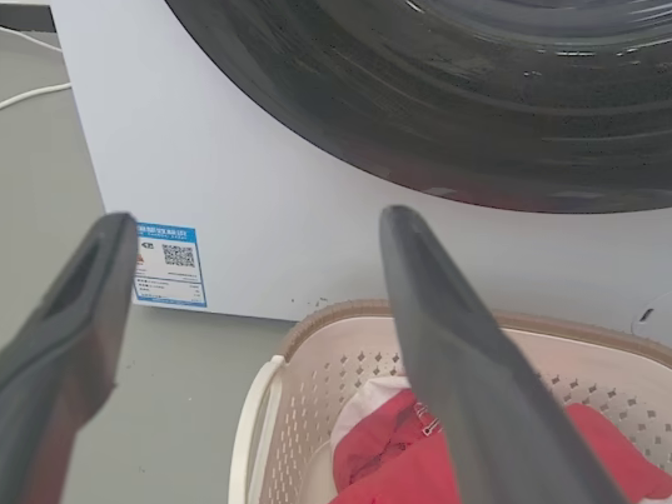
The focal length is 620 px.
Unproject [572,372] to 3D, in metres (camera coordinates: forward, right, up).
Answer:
(0.461, 0.167, -0.084)

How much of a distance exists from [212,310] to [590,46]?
391 mm

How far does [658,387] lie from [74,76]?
44.8cm

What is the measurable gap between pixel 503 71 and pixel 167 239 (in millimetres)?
303

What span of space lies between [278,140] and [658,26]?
0.240 metres

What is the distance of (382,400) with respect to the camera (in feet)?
1.606

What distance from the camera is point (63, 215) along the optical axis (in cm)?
71.1

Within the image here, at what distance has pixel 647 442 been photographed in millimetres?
448

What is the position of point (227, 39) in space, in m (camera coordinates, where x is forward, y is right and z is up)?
(0.328, -0.061, 0.119)

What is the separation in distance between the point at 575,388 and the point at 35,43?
97.7cm

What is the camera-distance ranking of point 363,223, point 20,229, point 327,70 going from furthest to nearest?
point 20,229 → point 363,223 → point 327,70

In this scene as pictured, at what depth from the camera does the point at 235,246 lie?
50.8cm

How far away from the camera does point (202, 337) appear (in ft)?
1.964

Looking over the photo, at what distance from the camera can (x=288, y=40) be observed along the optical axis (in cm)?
32.9

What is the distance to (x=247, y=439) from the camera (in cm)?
35.1

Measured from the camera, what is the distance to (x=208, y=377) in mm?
571

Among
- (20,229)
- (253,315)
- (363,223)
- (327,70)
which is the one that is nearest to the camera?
(327,70)

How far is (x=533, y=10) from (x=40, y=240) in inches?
22.56

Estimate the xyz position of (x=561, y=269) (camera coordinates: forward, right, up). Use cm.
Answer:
(49.6, 17.4, -1.2)

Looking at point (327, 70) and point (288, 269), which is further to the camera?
point (288, 269)

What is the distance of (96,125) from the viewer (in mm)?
424

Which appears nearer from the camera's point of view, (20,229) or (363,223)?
(363,223)
